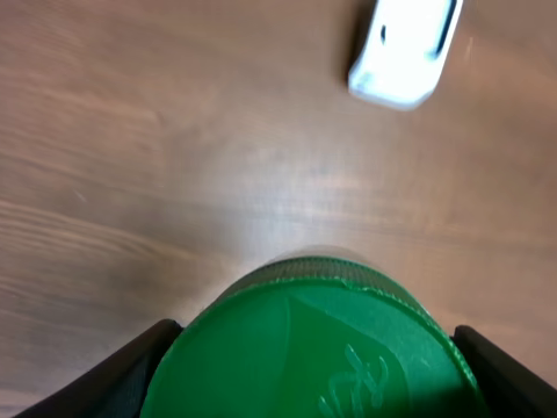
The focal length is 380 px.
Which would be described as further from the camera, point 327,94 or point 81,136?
point 327,94

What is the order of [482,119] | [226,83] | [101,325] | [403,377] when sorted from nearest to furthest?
[403,377], [101,325], [226,83], [482,119]

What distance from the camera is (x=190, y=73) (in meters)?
0.403

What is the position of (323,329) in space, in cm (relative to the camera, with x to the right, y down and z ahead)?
(0.8, 2.2, 6.9)

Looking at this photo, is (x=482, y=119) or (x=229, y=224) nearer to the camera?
(x=229, y=224)

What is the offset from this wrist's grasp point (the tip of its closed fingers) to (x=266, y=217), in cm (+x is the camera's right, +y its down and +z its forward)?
(-2.0, -2.5, 31.6)

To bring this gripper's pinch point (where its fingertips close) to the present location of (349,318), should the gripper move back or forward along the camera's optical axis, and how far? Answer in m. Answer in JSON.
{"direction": "back", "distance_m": 0.026}

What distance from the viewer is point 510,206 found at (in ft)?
1.561

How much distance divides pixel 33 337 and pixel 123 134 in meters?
0.206

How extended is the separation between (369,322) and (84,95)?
1.299 ft

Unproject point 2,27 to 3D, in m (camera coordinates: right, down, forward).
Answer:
(-0.253, -0.168, 0.372)

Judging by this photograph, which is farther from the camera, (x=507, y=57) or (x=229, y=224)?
(x=507, y=57)

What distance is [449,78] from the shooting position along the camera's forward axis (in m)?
0.466

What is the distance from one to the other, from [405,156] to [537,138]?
0.696ft

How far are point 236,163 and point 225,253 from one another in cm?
9.6

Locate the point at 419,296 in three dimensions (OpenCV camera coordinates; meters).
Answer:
(0.171, 0.107, 0.443)

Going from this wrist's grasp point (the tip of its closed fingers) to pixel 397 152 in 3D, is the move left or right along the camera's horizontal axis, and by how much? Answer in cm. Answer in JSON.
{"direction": "right", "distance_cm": 13.7}

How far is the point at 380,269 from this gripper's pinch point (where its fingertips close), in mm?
360

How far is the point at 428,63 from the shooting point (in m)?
0.385

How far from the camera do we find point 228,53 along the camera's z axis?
1.351 feet

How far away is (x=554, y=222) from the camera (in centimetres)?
49.0

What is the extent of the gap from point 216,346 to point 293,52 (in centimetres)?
41.0

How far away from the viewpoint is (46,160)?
1.223ft

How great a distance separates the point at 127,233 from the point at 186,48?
0.657 ft

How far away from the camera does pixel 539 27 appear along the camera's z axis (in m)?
0.497

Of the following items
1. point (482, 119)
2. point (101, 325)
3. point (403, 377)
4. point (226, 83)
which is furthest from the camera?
point (482, 119)

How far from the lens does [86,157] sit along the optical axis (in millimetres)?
380
